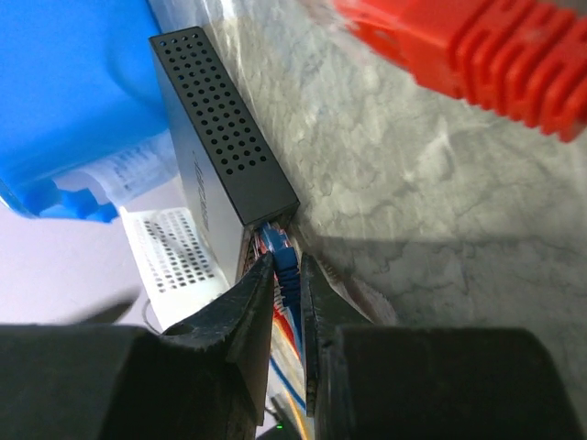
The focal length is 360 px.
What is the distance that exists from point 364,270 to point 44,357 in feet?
0.32

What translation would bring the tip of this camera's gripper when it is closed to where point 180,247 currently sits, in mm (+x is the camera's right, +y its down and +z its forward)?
(-183, 26, 412)

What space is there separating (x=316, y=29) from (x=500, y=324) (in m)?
0.08

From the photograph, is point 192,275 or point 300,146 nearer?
point 300,146

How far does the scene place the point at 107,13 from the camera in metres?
0.23

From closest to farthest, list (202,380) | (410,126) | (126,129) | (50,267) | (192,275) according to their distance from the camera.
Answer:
(202,380) → (410,126) → (126,129) → (192,275) → (50,267)

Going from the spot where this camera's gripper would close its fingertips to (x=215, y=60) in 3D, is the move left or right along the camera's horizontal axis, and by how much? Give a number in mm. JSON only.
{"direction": "left", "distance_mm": 33}

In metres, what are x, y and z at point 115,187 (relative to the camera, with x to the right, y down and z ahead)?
(-0.196, -0.033, 0.379)

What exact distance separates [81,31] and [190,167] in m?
0.12

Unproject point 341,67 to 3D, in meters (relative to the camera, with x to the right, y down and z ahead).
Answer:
(0.010, -0.036, 0.086)

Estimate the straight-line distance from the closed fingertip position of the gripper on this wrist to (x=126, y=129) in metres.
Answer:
0.16

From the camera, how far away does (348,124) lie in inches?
3.66

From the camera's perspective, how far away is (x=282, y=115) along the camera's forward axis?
127 millimetres

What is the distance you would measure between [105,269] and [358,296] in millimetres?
825

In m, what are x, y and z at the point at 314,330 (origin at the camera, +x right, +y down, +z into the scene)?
(0.003, 0.024, 0.076)

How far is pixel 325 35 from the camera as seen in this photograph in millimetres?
86

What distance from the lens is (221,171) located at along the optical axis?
0.15 meters

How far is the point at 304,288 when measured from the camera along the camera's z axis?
11.0cm

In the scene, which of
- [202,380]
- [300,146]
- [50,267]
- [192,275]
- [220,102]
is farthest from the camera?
[50,267]

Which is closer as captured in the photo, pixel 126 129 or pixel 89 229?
pixel 126 129

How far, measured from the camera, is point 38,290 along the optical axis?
2.518ft

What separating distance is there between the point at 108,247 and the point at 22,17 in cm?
69.1

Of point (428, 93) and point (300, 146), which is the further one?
point (300, 146)

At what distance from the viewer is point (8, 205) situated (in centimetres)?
20.7

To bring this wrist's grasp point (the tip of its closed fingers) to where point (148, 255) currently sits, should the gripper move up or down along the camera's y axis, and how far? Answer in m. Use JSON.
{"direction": "down", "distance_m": 0.036}

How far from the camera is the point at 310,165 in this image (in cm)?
12.4

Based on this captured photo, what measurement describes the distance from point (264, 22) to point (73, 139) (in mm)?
169
